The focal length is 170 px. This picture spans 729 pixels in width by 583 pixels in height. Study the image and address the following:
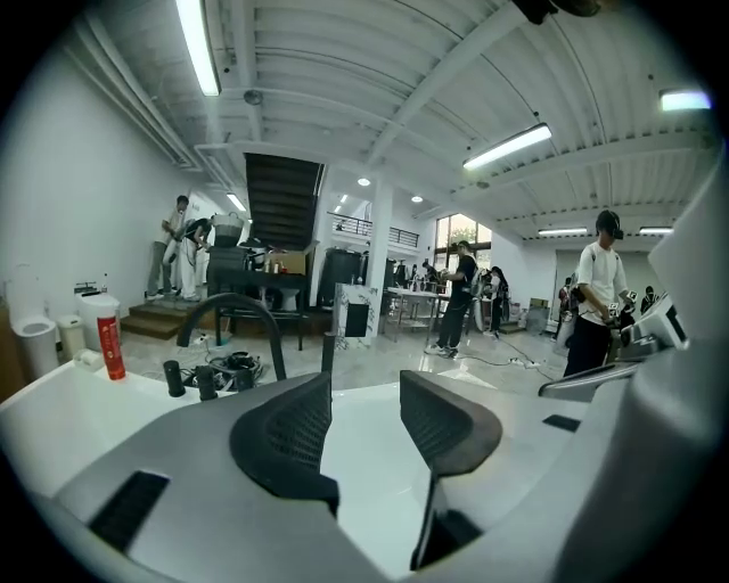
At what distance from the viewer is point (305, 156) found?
326.0 centimetres

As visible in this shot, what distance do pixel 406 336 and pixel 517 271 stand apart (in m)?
7.229

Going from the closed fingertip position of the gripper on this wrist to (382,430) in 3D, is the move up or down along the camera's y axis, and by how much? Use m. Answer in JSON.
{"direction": "down", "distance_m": 0.455}

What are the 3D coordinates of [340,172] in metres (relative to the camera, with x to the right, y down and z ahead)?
(-0.859, -3.249, 4.279)

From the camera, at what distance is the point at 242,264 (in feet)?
9.903

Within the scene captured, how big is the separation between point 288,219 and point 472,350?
21.348 ft

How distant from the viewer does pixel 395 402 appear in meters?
0.663

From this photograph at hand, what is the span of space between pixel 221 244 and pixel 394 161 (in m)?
4.474

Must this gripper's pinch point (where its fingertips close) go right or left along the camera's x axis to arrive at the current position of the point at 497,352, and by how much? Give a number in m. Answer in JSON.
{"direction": "right", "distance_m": 3.156}

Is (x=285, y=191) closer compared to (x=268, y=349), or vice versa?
(x=268, y=349)

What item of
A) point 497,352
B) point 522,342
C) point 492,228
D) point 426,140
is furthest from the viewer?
point 492,228

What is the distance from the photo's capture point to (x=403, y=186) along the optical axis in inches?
165.52

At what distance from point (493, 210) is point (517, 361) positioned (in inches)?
203.54

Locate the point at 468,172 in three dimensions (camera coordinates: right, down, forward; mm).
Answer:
(2604, -3064, 3702)

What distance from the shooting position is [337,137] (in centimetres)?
306.5

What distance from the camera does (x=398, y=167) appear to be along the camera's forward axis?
4.054m

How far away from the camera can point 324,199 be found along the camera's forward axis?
397.1 centimetres

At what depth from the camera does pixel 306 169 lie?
3839 mm

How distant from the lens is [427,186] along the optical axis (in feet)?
14.889

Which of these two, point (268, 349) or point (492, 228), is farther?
point (492, 228)

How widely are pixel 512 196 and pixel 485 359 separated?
15.953 ft

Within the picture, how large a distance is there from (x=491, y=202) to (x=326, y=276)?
5800 millimetres

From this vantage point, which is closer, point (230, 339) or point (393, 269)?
point (230, 339)

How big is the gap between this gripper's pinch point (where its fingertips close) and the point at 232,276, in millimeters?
3006

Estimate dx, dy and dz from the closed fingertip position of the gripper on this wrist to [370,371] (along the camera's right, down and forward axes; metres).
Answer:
(-0.004, 1.225, 2.341)

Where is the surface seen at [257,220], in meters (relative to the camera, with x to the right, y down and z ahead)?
(-3.607, -2.164, 4.741)

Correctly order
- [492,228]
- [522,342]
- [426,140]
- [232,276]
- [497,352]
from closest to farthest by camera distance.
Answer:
[232,276], [426,140], [497,352], [522,342], [492,228]
